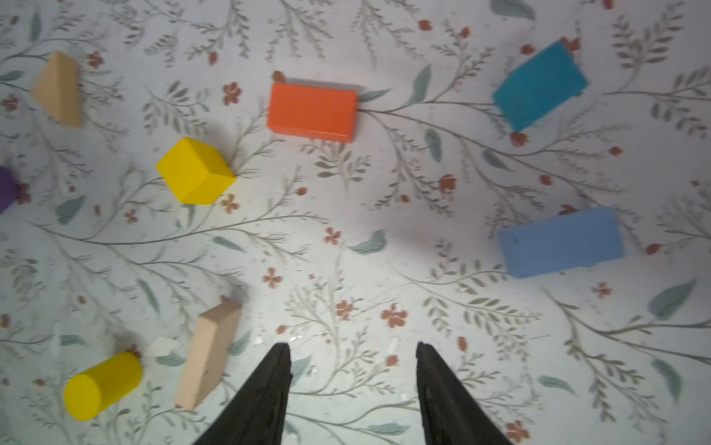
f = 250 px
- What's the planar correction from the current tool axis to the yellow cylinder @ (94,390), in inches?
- Go 7 inches left and 4 inches down.
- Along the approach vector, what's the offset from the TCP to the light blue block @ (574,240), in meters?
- The light blue block @ (574,240): 0.06 meters.
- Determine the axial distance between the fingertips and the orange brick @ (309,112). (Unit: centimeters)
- Approx. 12 centimeters.
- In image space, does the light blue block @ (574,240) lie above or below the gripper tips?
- The light blue block @ (574,240) appears above the gripper tips in the image.
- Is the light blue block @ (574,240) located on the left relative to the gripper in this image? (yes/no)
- no
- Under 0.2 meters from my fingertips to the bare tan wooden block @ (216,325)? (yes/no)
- yes
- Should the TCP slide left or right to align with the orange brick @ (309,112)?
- The orange brick @ (309,112)? left.
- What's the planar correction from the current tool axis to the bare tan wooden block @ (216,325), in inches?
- Move 3 inches left and 2 inches down.
